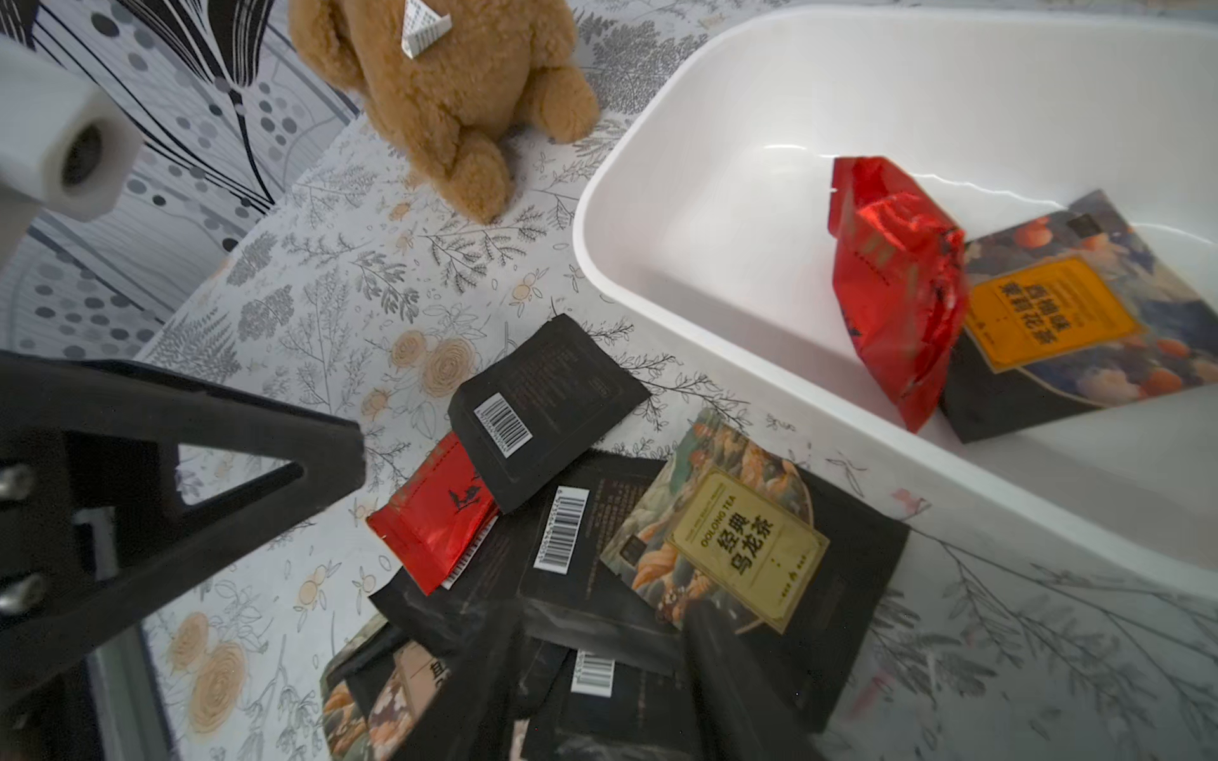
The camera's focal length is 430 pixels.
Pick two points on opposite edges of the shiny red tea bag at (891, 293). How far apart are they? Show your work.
True size ≈ 4.9 cm
Edges: (837, 296), (967, 290)
Size in pixels = √((967 − 837)² + (296 − 290)²) = 130 px
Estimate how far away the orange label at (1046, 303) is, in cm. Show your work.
True size ≈ 3.6 cm
Edges: (1036, 266), (1061, 354)
Size in pixels = √((1061 − 1036)² + (354 − 266)²) = 91 px
Depth = focal length × true size ÷ size in pixels = 430 × 3.6 ÷ 91 = 17.0 cm
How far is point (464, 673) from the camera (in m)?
0.071
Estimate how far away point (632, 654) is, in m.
0.159
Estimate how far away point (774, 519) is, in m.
0.169
